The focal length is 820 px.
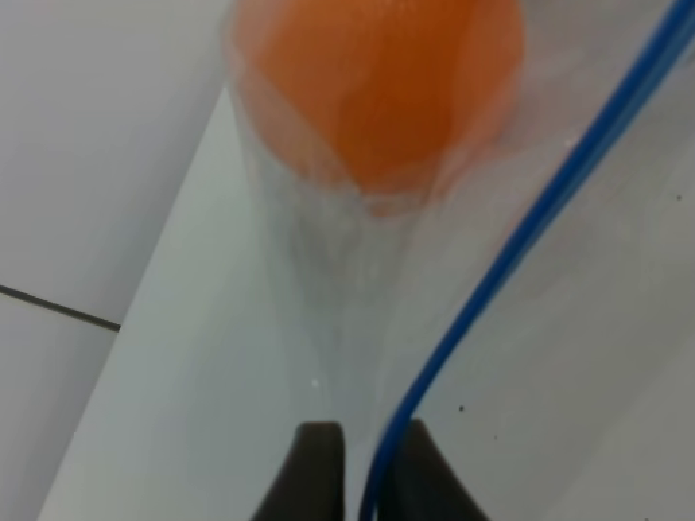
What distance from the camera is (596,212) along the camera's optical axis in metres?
0.172

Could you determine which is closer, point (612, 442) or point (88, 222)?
point (612, 442)

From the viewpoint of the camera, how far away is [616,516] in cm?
14.5

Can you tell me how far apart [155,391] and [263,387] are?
6.6 centimetres

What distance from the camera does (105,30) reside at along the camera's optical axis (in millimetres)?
404

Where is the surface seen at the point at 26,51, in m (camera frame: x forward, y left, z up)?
(0.399, 0.155, 0.101)

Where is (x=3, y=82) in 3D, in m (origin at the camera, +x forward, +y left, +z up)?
(0.399, 0.167, 0.086)

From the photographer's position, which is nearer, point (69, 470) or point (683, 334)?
point (683, 334)

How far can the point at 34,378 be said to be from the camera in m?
0.386

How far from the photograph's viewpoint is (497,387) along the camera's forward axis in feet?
0.574

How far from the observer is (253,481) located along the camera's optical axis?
0.233 meters

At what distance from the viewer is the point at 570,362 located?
162mm

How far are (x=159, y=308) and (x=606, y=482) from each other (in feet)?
0.661

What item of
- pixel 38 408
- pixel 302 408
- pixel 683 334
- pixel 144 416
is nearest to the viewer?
pixel 683 334

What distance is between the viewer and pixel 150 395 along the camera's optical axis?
0.296 meters

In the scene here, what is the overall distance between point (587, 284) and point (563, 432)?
0.030m

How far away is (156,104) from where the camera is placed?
0.394m

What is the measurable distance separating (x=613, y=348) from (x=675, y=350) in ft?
0.039

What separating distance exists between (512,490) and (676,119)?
8.0 cm

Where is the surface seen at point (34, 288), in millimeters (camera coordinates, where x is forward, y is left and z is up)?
(400, 153, -14)

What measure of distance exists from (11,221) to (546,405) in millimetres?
318

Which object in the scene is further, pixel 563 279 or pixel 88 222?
pixel 88 222

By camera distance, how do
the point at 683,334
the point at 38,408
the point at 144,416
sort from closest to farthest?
the point at 683,334 < the point at 144,416 < the point at 38,408
